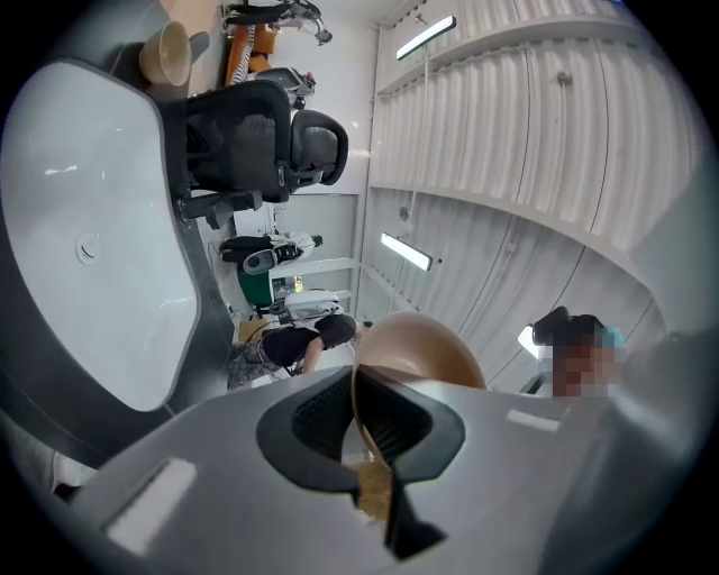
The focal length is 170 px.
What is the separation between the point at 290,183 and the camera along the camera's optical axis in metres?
0.48

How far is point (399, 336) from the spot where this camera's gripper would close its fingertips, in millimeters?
42

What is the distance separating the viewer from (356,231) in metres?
3.85

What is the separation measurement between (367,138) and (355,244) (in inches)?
92.05

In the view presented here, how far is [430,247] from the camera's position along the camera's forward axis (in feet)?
7.51

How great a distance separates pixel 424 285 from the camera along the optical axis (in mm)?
2546

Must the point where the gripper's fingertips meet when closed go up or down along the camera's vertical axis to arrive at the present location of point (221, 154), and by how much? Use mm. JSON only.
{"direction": "up", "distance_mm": 442}

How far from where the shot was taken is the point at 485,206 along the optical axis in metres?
1.33

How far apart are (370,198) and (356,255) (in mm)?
1394

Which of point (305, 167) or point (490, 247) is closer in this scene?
point (305, 167)

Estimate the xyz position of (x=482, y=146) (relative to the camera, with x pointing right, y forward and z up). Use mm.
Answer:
(1327, 1214, 1427)

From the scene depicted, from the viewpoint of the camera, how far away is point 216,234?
1873 mm

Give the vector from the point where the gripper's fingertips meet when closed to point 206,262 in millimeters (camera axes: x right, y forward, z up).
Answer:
(-402, 253, 110)

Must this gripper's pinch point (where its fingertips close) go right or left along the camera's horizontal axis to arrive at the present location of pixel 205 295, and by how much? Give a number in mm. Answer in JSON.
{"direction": "left", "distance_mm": 383}

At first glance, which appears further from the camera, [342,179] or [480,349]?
[342,179]

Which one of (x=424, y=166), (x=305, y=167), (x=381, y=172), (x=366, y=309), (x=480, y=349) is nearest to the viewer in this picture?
(x=305, y=167)

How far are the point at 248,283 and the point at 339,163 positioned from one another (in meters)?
2.94

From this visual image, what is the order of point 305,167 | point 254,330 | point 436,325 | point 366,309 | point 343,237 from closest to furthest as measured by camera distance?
point 436,325 < point 305,167 < point 254,330 < point 343,237 < point 366,309

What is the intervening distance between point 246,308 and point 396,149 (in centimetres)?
392.2

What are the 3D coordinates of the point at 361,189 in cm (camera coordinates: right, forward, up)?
(13.8, 336.0, 203.1)

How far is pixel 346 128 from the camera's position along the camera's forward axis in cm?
255.5

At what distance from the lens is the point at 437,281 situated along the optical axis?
2.27m

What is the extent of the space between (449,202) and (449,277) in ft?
3.17

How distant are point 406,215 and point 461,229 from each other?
80.4cm

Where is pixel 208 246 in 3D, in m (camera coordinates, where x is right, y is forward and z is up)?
(-1.766, 1.644, 0.447)

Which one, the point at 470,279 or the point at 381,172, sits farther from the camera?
the point at 381,172

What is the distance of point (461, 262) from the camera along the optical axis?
1.86 m
